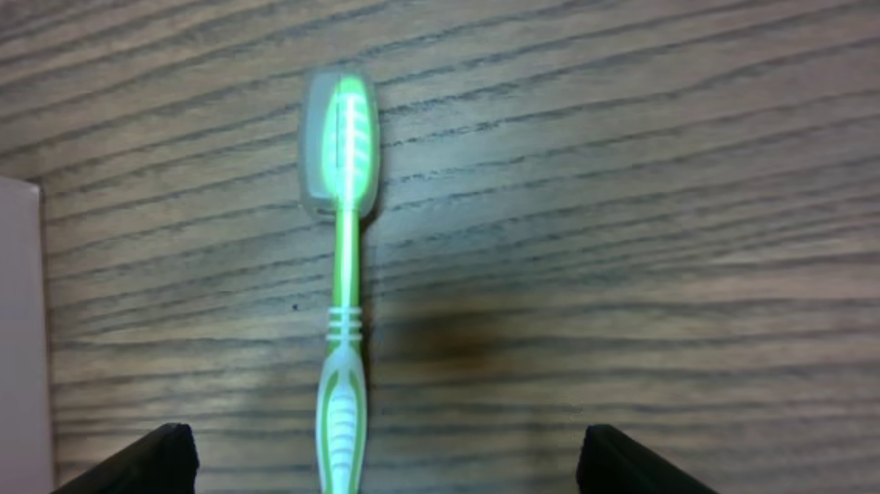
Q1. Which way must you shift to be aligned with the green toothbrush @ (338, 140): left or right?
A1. left

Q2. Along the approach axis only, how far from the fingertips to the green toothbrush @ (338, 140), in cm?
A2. 5.0

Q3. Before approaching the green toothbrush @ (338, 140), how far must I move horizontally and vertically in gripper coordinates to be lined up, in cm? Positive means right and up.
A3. (-1.0, 4.9)

